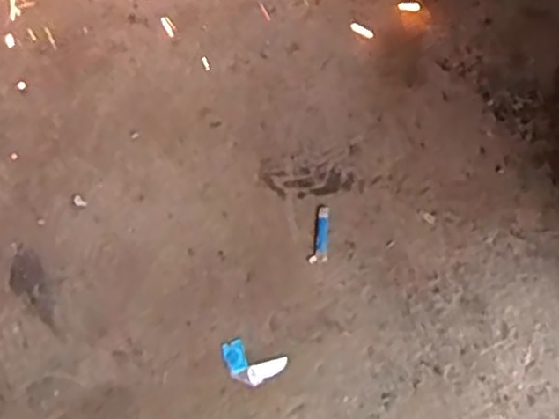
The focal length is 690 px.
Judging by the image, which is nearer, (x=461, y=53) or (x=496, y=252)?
(x=496, y=252)

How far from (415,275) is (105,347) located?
23.3 cm

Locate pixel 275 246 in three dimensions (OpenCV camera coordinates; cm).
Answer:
(-0.3, 2.9, 52.9)

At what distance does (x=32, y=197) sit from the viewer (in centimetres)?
56.5

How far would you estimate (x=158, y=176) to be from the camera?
0.56 meters

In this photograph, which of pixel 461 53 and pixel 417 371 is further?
pixel 461 53

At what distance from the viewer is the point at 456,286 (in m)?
0.51

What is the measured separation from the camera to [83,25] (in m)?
0.64

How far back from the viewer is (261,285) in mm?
516

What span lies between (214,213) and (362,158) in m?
0.13

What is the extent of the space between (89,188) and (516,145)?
0.34 m

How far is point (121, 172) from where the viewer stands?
565 mm

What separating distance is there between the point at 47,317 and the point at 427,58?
0.37 metres

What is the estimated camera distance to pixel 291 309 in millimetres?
507

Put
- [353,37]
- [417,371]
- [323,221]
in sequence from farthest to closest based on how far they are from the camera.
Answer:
[353,37] > [323,221] > [417,371]

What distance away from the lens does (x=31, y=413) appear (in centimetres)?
49.1

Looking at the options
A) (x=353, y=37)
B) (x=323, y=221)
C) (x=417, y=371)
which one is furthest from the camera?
(x=353, y=37)

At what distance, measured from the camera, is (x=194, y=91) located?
1.949ft

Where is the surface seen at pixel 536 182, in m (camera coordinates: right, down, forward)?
(0.199, -0.021, 0.531)

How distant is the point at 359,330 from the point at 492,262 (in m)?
0.11

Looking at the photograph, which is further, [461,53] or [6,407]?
[461,53]

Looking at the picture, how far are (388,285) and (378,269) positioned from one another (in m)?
0.01

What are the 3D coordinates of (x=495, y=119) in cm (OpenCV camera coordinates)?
(17.5, -7.3, 55.6)
